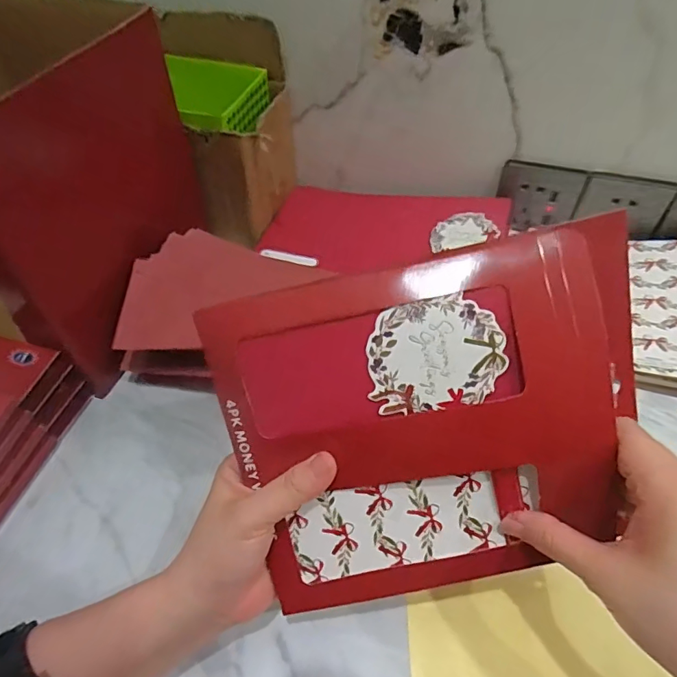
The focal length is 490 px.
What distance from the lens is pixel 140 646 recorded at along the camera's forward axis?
0.25m

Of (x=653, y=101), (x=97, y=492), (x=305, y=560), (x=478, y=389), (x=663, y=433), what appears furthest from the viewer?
(x=653, y=101)

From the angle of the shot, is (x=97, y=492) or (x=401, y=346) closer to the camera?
(x=401, y=346)

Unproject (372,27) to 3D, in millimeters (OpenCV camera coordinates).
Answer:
(32, -295, 505)

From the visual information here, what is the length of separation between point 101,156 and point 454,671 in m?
0.47

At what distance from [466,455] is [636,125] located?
1.374ft

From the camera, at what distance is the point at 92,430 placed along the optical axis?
1.416ft

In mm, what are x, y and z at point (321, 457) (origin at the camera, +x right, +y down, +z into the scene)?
(-10, 67, 264)

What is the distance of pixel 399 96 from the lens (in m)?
0.55

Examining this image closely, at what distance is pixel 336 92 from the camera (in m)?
0.57

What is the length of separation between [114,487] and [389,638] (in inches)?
9.78

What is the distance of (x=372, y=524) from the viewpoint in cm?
28.2

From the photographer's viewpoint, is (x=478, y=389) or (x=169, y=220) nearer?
(x=478, y=389)

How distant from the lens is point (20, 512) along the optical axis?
376mm

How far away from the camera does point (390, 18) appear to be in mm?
497

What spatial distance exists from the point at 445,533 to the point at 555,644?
13.1cm

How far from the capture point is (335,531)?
283 mm

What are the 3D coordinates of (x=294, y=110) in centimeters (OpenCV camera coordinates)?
(-5.0, -25.2, 57.9)

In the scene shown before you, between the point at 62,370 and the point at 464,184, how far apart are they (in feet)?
1.55

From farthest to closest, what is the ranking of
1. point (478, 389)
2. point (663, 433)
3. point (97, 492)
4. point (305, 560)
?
point (663, 433) → point (97, 492) → point (305, 560) → point (478, 389)

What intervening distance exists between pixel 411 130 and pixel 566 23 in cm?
16.9

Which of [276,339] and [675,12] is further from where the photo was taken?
[675,12]

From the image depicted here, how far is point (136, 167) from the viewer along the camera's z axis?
456 millimetres
